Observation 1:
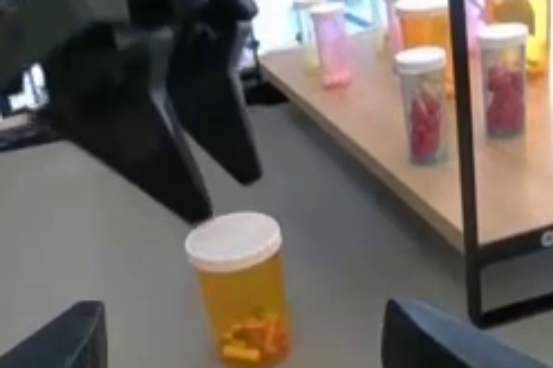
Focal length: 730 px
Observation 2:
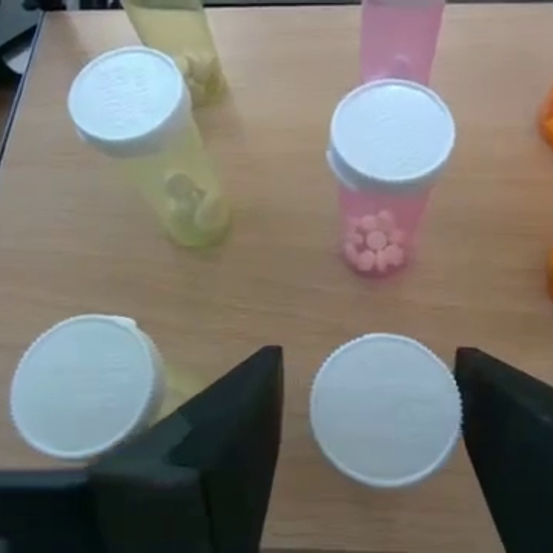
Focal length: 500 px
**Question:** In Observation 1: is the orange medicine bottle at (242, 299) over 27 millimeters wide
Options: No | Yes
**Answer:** Yes

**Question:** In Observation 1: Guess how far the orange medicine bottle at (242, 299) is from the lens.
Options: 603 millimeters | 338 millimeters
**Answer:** 338 millimeters

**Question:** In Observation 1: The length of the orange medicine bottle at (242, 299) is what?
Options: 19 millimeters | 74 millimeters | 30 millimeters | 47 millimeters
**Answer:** 74 millimeters

